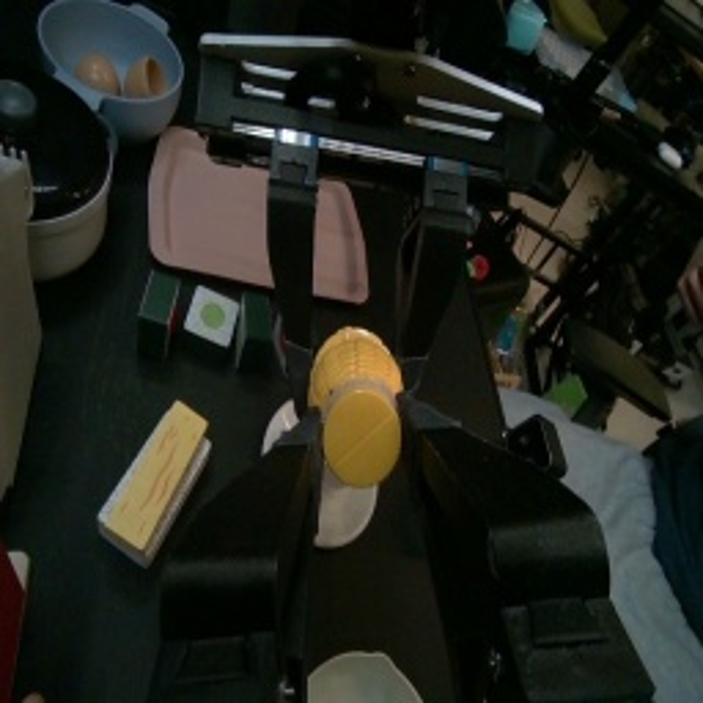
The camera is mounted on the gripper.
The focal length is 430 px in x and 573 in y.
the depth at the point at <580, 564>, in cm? 7.2
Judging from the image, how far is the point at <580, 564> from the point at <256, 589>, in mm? 54
